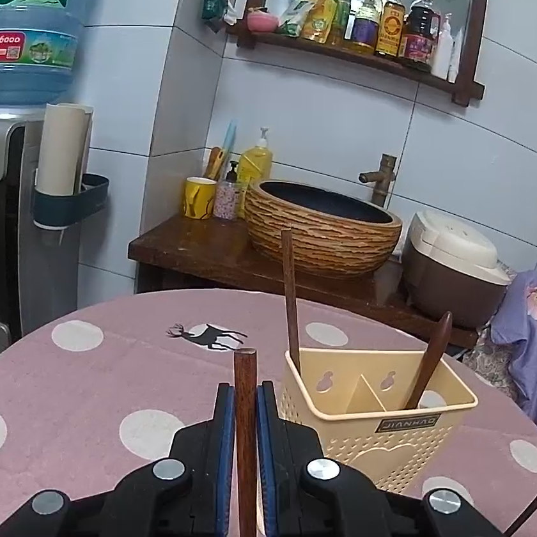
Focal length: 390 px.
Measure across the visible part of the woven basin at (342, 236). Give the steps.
Actual size ≈ 33.9 cm
Opposite edges: (245, 212), (392, 251)
Size in pixels = √((392 - 245)² + (251 - 212)²) = 152 px
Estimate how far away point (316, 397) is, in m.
0.292
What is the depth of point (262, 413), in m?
0.109
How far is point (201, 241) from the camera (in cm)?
90.3
